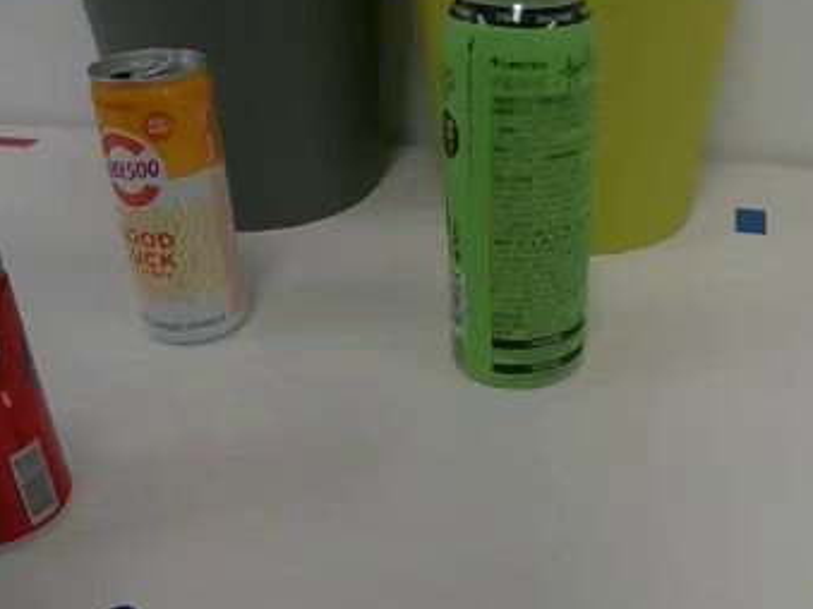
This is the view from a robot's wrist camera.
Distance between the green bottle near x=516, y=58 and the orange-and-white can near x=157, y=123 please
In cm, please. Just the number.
16.6

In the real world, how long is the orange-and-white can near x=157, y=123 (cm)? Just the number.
13.9

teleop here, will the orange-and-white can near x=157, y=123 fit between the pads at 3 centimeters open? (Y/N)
N.

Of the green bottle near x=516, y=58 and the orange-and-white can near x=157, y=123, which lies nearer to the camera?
green bottle

